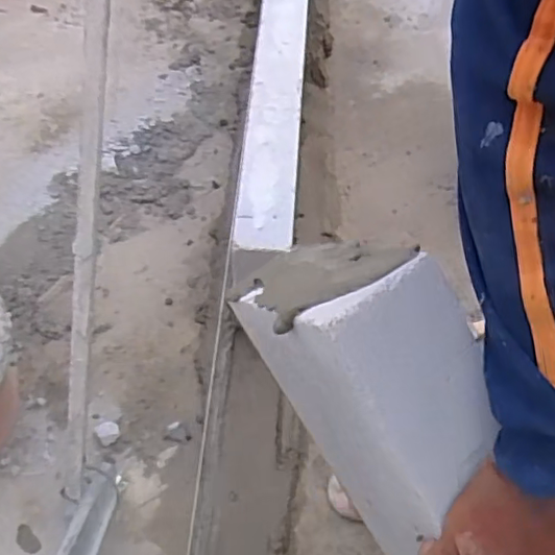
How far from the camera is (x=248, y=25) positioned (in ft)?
4.664

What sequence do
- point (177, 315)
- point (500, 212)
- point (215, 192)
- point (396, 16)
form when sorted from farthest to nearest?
point (396, 16) > point (215, 192) > point (177, 315) > point (500, 212)

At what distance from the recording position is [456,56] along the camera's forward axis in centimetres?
30.8

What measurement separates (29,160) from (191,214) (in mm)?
332

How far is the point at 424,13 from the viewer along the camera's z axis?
1496 mm

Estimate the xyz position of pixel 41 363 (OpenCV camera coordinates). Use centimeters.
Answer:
(-34.6, 12.9, 89.5)

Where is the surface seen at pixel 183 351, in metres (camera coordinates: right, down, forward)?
(-0.140, 0.113, 0.911)

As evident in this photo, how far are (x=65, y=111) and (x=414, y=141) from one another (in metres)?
0.692

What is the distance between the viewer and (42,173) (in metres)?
1.124

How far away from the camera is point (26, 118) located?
121.2 cm

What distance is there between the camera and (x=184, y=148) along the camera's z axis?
1.171 meters

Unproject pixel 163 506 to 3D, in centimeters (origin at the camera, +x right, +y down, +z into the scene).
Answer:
(-14.7, 29.9, 77.6)

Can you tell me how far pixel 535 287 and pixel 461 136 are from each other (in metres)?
0.081

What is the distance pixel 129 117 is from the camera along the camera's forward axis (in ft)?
3.983

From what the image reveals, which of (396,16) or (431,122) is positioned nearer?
(431,122)

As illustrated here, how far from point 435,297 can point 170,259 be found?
74.6 cm

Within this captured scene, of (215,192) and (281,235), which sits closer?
(281,235)

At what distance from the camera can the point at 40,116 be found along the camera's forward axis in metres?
1.221

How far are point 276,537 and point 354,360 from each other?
0.523 metres

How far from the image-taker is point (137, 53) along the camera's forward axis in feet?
4.373

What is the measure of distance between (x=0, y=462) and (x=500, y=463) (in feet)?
2.311

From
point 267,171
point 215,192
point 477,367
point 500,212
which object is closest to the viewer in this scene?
point 500,212

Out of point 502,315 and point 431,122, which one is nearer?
point 502,315
